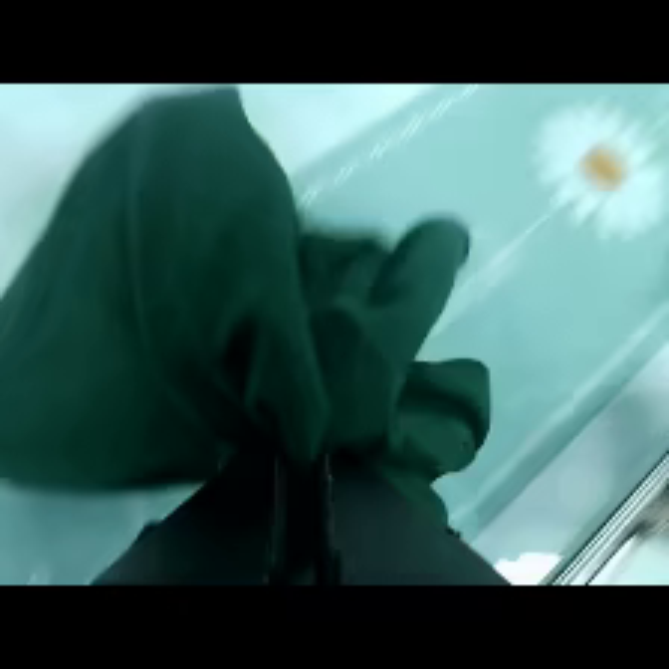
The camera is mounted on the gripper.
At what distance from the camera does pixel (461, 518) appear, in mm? 439 mm
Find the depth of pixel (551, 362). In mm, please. 477 mm
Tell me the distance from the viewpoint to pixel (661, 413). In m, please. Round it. 0.50 m
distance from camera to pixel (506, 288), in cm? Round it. 48 cm
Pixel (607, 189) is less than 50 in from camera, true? yes
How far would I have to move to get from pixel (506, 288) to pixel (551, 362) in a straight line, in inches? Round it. 2 in
